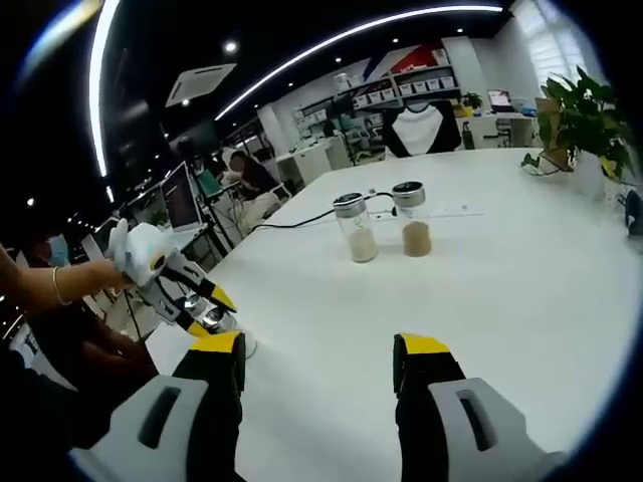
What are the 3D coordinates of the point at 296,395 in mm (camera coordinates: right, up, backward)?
(-27, -193, -212)

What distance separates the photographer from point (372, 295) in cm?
31.5

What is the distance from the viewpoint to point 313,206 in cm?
76.3

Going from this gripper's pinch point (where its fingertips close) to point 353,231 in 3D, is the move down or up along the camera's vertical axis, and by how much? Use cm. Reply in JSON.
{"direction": "up", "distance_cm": 7.1}

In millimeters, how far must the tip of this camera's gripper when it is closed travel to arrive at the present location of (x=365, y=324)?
168

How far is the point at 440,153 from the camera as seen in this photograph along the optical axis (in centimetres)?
81.4

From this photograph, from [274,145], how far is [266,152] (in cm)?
32.0

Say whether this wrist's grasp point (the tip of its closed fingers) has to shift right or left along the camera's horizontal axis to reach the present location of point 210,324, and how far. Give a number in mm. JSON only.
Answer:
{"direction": "left", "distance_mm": 162}

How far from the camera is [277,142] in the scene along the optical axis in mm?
5401

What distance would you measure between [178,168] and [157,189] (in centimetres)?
464.5

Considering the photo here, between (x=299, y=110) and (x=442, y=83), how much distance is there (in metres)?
3.637

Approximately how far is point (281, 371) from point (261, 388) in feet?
0.130

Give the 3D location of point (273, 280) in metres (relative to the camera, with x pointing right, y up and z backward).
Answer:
(-0.099, -0.088, -0.453)

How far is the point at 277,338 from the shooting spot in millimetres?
306

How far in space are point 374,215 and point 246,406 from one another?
496mm

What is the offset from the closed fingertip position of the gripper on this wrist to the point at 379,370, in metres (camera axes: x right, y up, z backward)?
(0.060, -0.097, -0.080)

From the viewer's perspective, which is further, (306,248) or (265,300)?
(306,248)

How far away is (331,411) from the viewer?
18.1 centimetres

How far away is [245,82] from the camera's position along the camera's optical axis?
140.75 inches

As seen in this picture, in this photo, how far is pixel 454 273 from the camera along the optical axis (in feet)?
0.911

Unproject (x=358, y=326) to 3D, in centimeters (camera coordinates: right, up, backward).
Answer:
(5.5, -12.1, -27.6)

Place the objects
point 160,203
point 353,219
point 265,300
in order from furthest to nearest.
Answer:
point 160,203
point 265,300
point 353,219

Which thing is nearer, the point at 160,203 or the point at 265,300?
the point at 265,300

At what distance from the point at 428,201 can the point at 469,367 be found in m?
0.429

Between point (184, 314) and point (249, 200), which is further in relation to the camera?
point (249, 200)

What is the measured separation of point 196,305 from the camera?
1.038 ft

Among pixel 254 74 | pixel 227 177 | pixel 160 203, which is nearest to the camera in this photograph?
pixel 227 177
